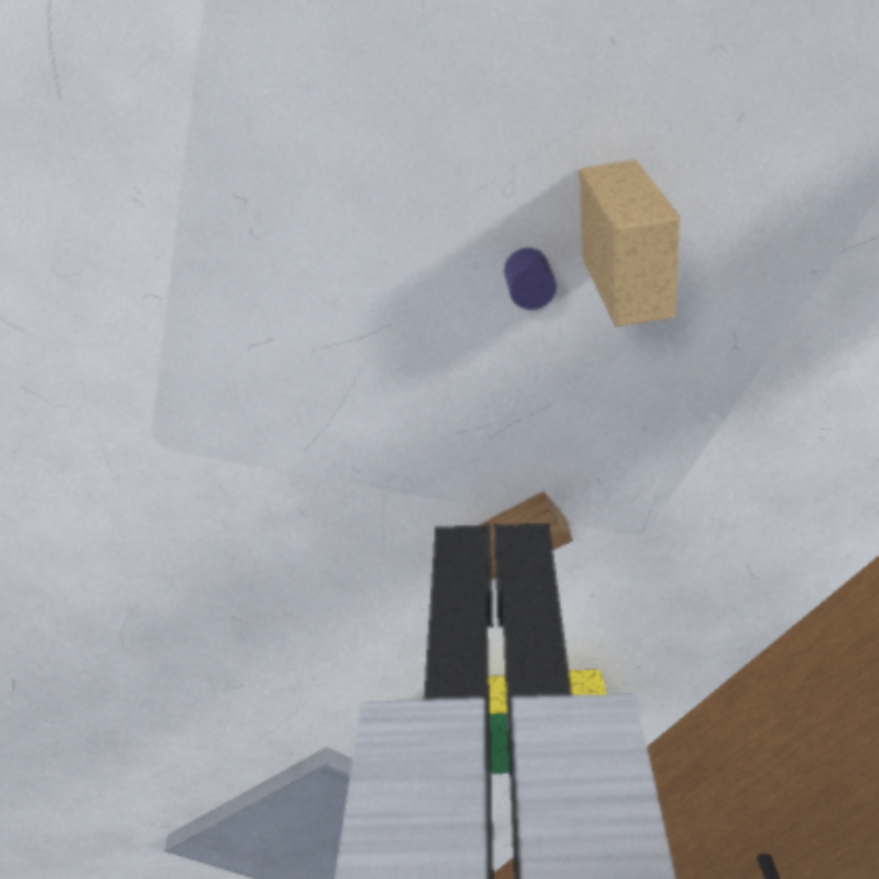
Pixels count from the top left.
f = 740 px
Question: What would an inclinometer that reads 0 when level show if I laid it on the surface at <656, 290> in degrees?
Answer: about 0°

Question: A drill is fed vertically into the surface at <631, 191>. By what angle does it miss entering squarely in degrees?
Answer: about 90°

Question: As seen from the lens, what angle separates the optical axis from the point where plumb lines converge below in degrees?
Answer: about 40°

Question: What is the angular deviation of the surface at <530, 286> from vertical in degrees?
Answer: about 90°

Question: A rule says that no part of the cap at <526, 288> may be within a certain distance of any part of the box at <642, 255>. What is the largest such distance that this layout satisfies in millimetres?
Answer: about 13 mm

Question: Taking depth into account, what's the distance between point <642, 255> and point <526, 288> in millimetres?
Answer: about 54 mm

